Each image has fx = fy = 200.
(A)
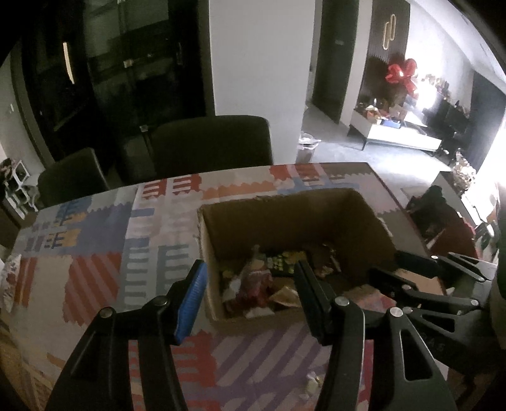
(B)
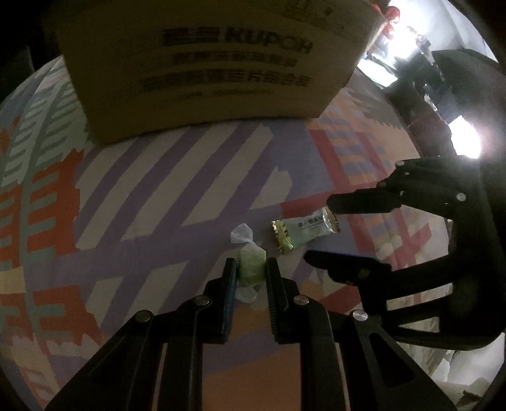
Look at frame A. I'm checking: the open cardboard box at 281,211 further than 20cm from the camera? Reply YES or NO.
YES.
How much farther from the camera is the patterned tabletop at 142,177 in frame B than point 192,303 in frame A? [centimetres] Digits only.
5.0
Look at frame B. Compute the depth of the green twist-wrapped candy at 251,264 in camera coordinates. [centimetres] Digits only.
11.9
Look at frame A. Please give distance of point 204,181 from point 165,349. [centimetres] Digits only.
47.2
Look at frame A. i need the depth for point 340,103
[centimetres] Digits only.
226.1
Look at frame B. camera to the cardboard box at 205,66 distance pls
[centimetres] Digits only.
9.9
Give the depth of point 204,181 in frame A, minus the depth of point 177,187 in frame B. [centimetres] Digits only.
35.2
